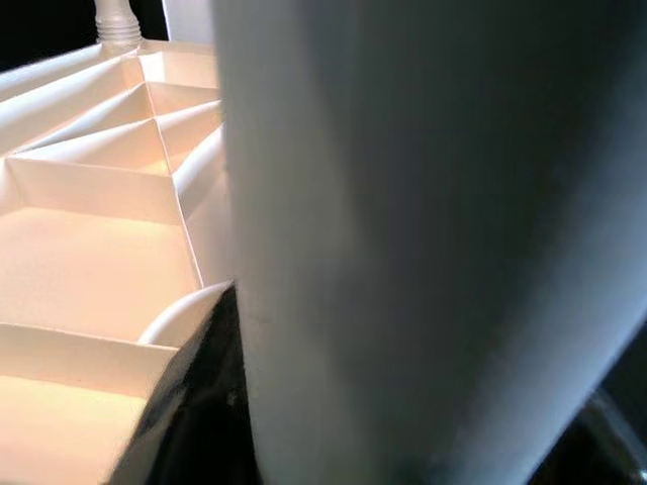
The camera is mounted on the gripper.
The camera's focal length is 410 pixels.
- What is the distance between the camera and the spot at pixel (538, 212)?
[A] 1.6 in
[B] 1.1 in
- [A]
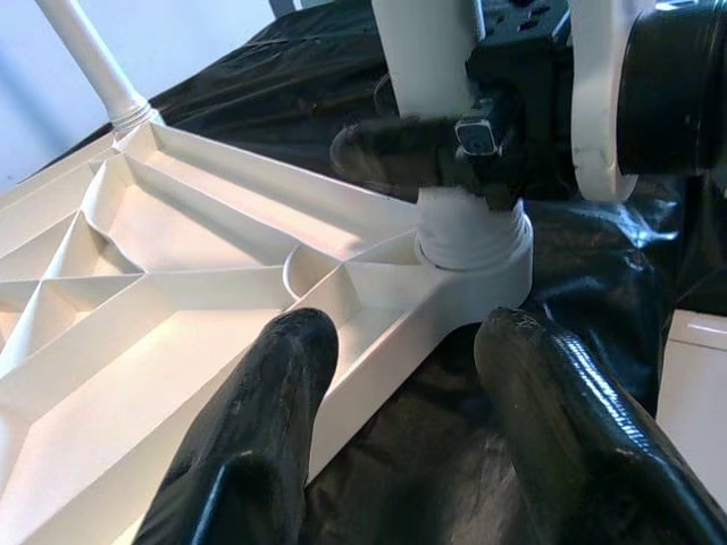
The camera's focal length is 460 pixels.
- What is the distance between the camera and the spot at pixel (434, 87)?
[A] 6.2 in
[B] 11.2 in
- [A]
